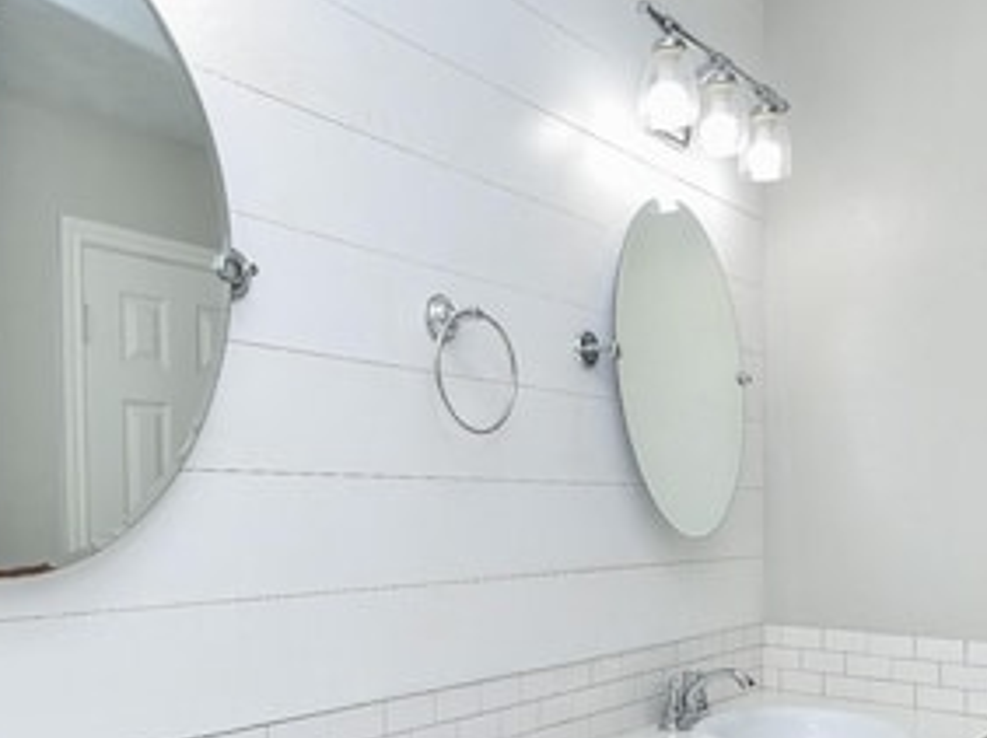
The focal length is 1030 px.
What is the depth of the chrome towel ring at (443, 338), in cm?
157.6
